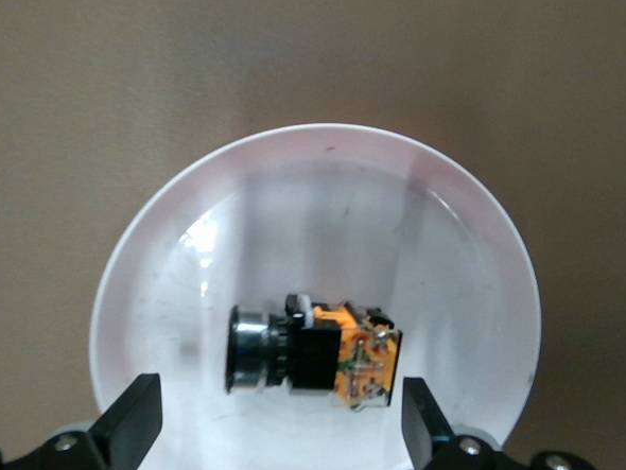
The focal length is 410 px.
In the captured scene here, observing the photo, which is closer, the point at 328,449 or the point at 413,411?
the point at 413,411

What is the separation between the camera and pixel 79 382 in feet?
0.595

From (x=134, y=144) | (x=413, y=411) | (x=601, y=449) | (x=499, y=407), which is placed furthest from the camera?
(x=601, y=449)

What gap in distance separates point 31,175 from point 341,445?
18.1cm

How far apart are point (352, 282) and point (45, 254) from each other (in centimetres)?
13.2

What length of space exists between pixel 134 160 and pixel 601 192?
8.30 inches

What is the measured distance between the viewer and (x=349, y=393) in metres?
0.162

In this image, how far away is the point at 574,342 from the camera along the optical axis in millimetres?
203

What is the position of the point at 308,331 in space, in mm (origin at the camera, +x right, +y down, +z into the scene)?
(-2, 36, 153)

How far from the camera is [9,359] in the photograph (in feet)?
0.579

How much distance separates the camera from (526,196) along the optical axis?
0.188 m

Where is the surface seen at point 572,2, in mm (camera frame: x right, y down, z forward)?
(112, -100, 177)

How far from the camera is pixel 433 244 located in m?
0.183

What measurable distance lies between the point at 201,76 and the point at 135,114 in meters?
0.031

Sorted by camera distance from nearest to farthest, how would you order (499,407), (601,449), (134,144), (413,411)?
(413,411)
(134,144)
(499,407)
(601,449)

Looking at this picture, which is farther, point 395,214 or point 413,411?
point 395,214

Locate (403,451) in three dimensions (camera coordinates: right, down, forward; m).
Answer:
(0.044, 0.105, 0.197)

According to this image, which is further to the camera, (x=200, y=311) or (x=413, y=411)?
(x=200, y=311)

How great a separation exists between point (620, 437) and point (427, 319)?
0.131 m

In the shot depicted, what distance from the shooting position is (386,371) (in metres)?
0.163

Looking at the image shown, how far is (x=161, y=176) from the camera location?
171mm

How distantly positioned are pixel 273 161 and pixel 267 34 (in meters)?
0.052

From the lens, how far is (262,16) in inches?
6.50
